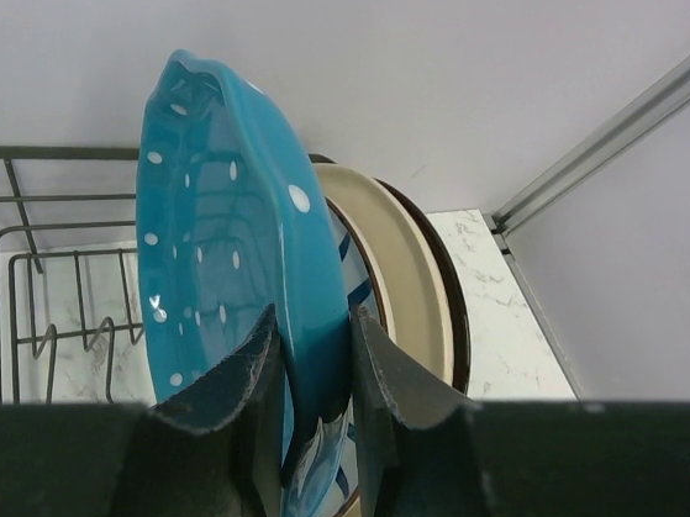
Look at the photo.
How much larger is the depth of pixel (659, 376) than that of pixel (428, 66)?

194 mm

I need the actual distance from pixel (119, 214) to pixel (428, 66), not the on-screen one.

246 mm

camera to pixel (119, 214) distance pls

345 mm

Which is further into the scene, pixel (307, 47) or pixel (367, 125)?

pixel (367, 125)

